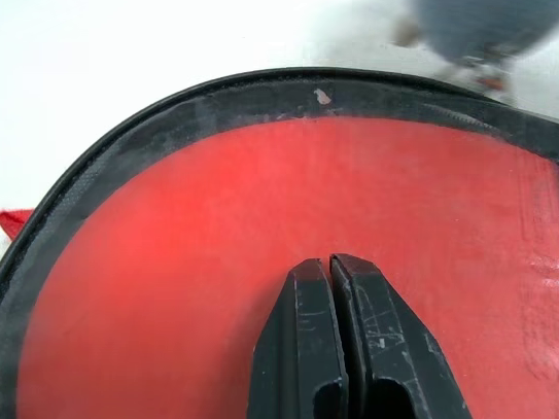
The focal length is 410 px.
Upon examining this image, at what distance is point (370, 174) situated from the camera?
12.9 cm

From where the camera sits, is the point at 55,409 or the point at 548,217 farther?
the point at 548,217

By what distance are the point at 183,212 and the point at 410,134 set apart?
0.08 m

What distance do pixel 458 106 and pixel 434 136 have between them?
0.064 ft

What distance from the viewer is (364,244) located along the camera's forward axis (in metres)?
0.11

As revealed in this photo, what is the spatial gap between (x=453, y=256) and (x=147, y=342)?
85mm

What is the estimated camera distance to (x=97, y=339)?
9.9cm

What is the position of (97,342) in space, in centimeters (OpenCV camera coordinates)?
(-4.5, 3.3, 9.8)

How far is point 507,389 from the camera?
9.3 centimetres

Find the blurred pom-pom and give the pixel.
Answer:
(496, 11)

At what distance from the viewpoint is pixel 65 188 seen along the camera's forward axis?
122mm

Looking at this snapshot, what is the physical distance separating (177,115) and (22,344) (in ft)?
0.27

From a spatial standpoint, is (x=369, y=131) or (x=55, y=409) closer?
(x=55, y=409)

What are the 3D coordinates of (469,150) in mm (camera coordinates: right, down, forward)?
(65, -20, 137)

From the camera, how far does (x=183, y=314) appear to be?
10.3cm

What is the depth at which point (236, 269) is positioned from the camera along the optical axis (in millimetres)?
111

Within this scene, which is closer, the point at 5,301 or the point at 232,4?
the point at 5,301

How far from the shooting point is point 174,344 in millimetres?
98

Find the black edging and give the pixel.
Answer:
(112, 151)
